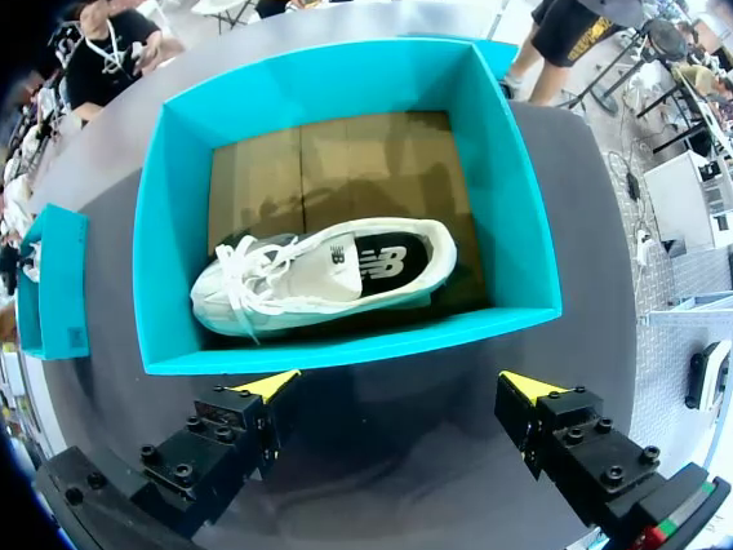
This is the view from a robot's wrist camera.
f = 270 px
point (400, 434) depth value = 30 centimeters.
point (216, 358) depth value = 21 centimeters.
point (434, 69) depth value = 25 centimeters.
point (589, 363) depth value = 30 centimeters.
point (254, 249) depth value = 25 centimeters.
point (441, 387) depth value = 31 centimeters.
